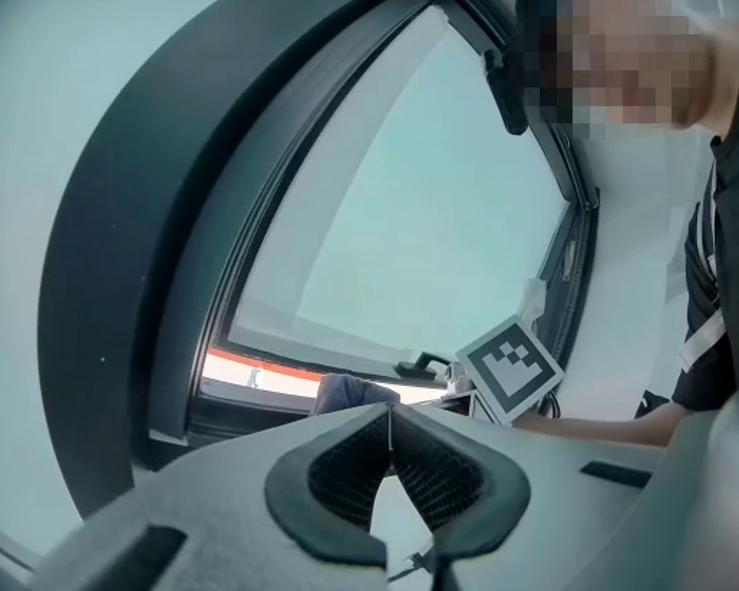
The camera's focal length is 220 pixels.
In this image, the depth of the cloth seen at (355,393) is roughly 20.3 cm.
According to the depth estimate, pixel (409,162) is 34.9 cm from the camera.
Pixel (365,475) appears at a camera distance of 8.1 cm.
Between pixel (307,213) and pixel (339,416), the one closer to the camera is pixel (339,416).
